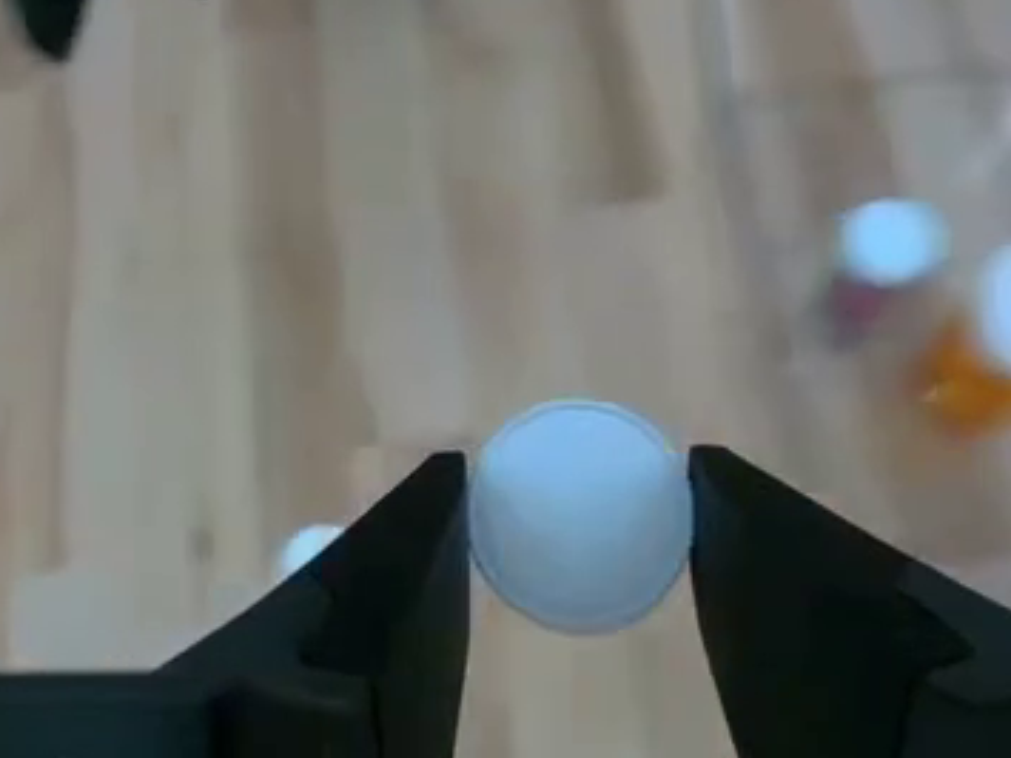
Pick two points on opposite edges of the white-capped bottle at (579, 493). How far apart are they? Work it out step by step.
True size ≈ 2.6 cm
Edges: (579, 400), (579, 634)
Apparent size = 634 - 400 = 234 px
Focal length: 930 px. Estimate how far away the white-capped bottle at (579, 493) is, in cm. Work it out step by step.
Depth = focal length · true size / apparent size = 930 · 2.6 / 234 = 10.3 cm
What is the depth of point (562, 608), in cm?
10.0
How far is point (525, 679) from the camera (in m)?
0.30
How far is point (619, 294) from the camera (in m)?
0.35
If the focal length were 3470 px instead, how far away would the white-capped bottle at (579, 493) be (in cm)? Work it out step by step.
Depth = focal length · true size / apparent size = 3470 · 2.6 / 234 = 38.6 cm
